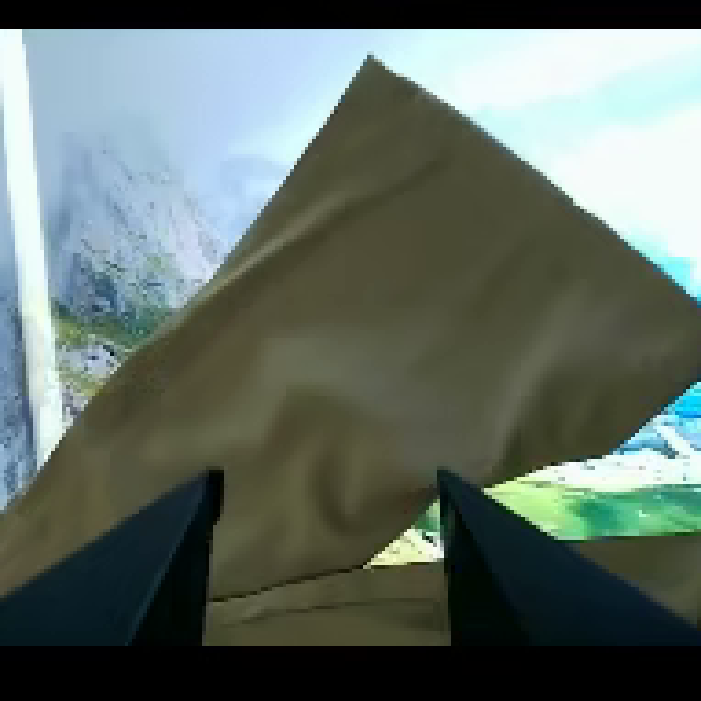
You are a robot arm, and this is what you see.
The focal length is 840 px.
Input: How far away from the viewer does the spot at pixel (343, 159) sit? Answer in inches. Answer in a sentence.
Output: As far as I can tell, the spot at pixel (343, 159) is 19.3 in from the camera.
Input: Depth of the spot at pixel (302, 258) from the viewer? Answer in inches. Answer in a sentence.
Output: From where the picture was taken, the spot at pixel (302, 258) is about 19.2 in away.
Input: Pick the nearer of the spot at pixel (159, 280) and the spot at pixel (299, 328). Answer in a sentence.
Output: Comparing how far the spot at pixel (159, 280) and the spot at pixel (299, 328) are from the camera, the nearer is the spot at pixel (299, 328).
Input: For my depth test, please say which of the spot at pixel (45, 67) and the spot at pixel (669, 453) is the farther object. Answer in a sentence.
Output: Measured from the camera, the farther of the spot at pixel (45, 67) and the spot at pixel (669, 453) is the spot at pixel (45, 67).
